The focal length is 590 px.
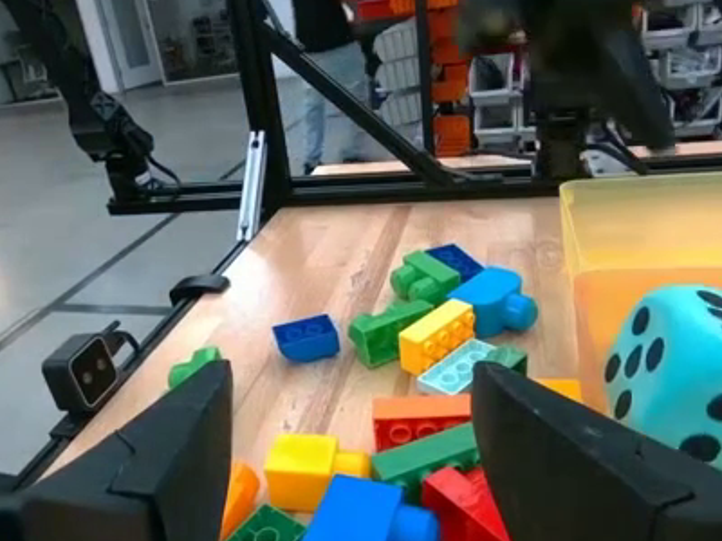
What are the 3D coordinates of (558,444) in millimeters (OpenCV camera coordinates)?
(26, 23, 79)

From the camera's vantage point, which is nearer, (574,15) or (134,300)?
(574,15)

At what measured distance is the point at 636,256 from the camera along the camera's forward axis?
0.560 m

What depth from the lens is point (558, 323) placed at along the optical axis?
0.475 m

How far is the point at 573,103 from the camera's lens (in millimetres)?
687

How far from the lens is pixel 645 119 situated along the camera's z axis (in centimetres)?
25.8

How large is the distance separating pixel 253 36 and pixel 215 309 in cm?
35.0

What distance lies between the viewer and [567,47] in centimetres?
26.8

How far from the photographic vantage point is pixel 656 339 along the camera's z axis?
30.1cm

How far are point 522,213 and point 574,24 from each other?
44.3cm

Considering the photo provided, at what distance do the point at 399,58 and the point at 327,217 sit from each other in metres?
2.174

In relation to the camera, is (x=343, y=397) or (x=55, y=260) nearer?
(x=343, y=397)

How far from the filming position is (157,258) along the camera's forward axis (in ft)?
9.322

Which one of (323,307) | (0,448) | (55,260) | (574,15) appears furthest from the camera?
(55,260)

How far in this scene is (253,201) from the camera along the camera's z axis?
723mm

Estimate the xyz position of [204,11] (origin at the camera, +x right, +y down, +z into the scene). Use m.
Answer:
(-1.449, -2.389, 5.317)

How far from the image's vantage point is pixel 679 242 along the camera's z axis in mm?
562

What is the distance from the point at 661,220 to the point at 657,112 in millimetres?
343

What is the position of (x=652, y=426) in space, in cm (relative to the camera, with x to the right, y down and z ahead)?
(13.6, 7.4, 28.7)

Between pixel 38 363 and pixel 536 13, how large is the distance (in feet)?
7.417

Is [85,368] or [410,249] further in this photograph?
[410,249]

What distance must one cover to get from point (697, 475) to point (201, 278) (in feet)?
1.884

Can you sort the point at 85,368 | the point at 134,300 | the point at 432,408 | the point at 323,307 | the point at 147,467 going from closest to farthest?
the point at 147,467 < the point at 432,408 < the point at 85,368 < the point at 323,307 < the point at 134,300
